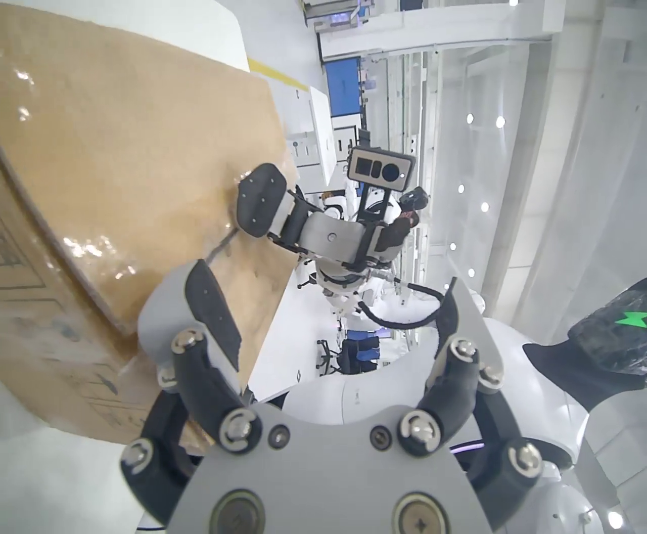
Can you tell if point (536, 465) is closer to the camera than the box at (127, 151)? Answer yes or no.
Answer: Yes
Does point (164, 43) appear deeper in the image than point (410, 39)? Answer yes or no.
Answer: No
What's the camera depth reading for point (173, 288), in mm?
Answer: 85
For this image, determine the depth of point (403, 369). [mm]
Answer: 556
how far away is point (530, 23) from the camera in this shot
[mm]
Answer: 3318
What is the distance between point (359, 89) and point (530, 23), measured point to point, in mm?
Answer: 3346
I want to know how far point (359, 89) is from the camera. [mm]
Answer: 5495
